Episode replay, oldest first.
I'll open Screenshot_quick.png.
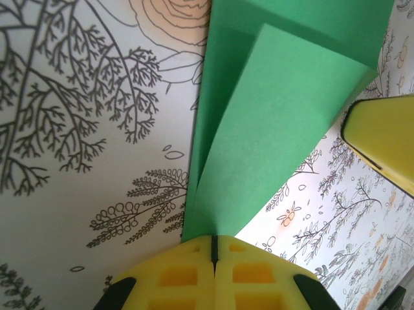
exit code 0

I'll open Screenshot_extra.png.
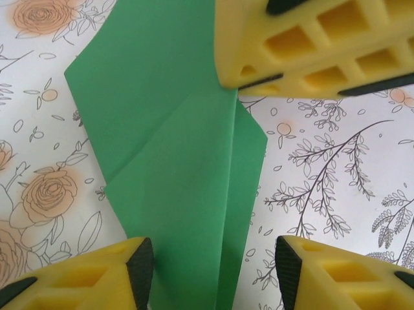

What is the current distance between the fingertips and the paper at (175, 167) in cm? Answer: It measures 3.4 cm.
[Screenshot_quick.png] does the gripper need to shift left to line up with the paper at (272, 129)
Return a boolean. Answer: False
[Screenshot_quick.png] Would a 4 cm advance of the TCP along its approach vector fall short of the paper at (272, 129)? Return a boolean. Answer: False
